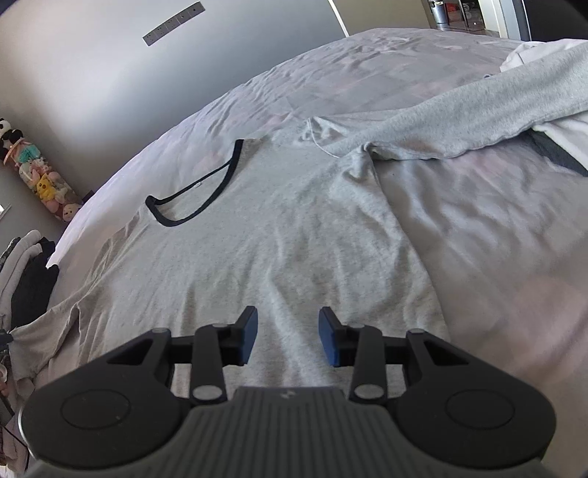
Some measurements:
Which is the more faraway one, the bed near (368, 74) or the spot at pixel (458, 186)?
bed near (368, 74)
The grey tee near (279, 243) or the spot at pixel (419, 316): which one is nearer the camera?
spot at pixel (419, 316)
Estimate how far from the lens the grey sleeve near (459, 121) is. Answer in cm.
23.0
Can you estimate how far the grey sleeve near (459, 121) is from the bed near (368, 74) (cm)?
32.3
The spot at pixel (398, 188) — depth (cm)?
24.3
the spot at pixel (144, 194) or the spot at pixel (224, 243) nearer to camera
spot at pixel (224, 243)
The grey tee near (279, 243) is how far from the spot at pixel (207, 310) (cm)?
9.5
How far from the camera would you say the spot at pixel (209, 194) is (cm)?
40.5
